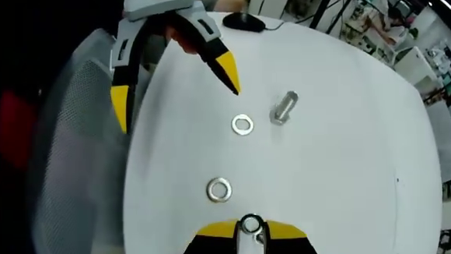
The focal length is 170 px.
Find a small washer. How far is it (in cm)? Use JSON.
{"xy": [241, 117], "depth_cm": 26.4}
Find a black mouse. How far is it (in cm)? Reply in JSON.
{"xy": [237, 21], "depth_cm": 32.4}
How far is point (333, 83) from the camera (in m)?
0.326
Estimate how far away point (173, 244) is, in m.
0.195
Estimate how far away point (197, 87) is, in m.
0.272
